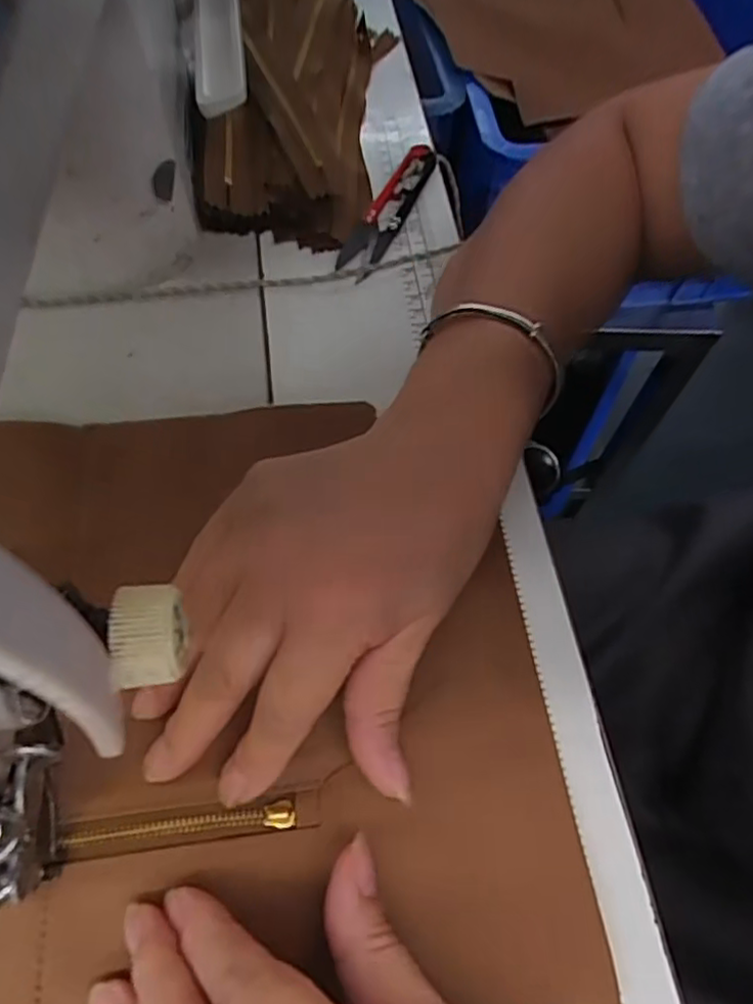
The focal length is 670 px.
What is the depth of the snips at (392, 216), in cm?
38.1
